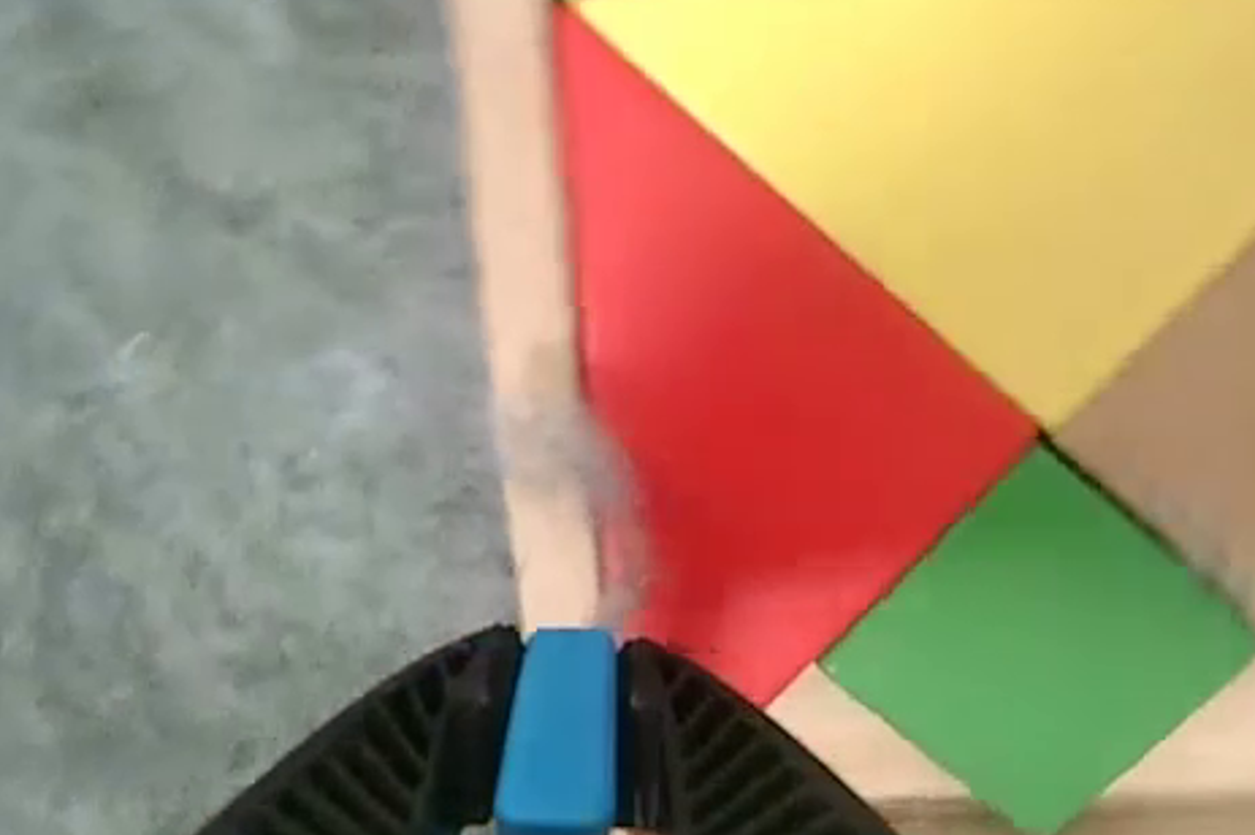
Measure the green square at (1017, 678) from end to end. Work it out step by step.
Real span ≈ 3.6 cm
Opposite edges: (935, 761), (1155, 541)
Span in pixels = √((1155 − 935)² + (761 − 541)²) = 311 px
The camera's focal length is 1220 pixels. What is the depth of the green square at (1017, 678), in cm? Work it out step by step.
Distance from the camera = focal length × real span ÷ span in pixels = 1220 × 3.6 ÷ 311 = 14.1 cm
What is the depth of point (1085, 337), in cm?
12.9
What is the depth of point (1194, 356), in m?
0.129
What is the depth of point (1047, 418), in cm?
13.1
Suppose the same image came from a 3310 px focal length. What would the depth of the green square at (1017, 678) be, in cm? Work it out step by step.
Distance from the camera = focal length × real span ÷ span in pixels = 3310 × 3.6 ÷ 311 = 38.3 cm
